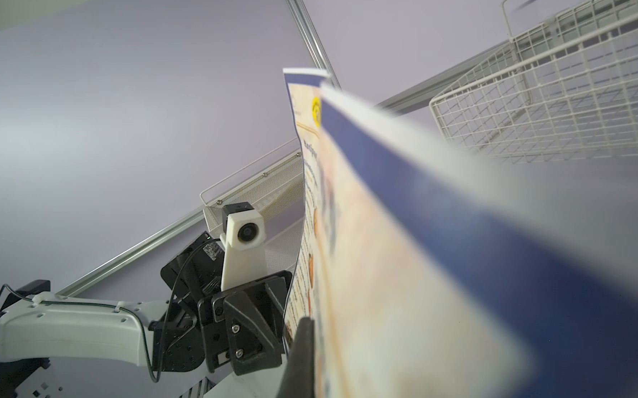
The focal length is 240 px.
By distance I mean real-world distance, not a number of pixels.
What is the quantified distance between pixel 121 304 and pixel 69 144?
47.4 centimetres

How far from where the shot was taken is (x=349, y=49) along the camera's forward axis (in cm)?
61.2

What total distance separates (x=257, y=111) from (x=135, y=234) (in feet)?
1.443

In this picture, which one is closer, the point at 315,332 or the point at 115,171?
the point at 315,332

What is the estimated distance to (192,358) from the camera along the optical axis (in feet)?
0.989

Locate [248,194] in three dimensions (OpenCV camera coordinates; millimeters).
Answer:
(-198, -14, 669)

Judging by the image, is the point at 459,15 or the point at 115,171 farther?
the point at 115,171

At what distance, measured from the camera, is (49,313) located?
287mm

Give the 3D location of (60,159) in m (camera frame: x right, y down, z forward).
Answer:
(-0.607, -0.086, 0.550)

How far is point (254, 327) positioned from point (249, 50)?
2.253ft

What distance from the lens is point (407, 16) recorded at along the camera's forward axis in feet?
1.439

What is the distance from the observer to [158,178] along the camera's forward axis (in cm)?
61.6

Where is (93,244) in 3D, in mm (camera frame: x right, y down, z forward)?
(-554, 104, 581)

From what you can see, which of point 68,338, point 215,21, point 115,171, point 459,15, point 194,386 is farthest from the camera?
point 194,386

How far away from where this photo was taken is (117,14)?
22.12 inches

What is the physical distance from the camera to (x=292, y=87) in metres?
0.081

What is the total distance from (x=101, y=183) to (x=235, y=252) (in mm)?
568

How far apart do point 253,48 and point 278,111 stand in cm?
17.3

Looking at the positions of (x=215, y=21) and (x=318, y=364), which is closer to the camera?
(x=318, y=364)

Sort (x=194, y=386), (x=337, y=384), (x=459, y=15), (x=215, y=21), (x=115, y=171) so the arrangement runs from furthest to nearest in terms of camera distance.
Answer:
(x=194, y=386)
(x=215, y=21)
(x=115, y=171)
(x=459, y=15)
(x=337, y=384)

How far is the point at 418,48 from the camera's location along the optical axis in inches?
17.58

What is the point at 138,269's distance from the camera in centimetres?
61.5

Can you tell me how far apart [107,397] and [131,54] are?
2.709 feet
